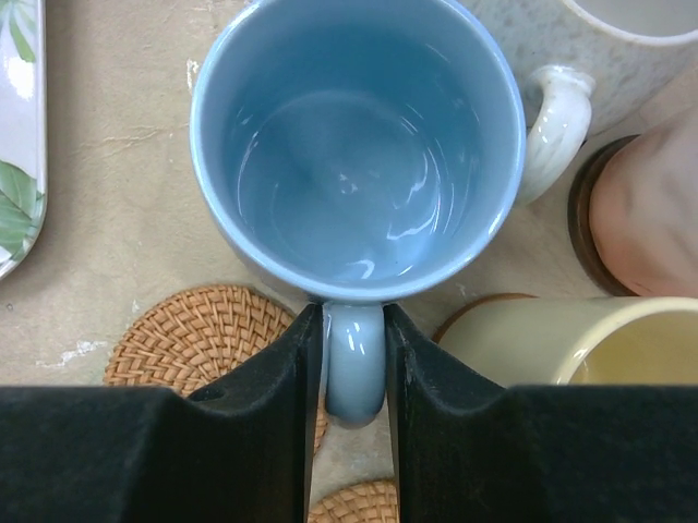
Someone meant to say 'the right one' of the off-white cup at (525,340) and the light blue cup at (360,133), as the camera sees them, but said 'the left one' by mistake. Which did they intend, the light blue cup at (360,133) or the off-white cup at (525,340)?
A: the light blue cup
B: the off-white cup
B
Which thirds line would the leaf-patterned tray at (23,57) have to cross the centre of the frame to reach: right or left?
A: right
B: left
A
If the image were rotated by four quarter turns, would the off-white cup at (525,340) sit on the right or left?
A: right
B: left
A
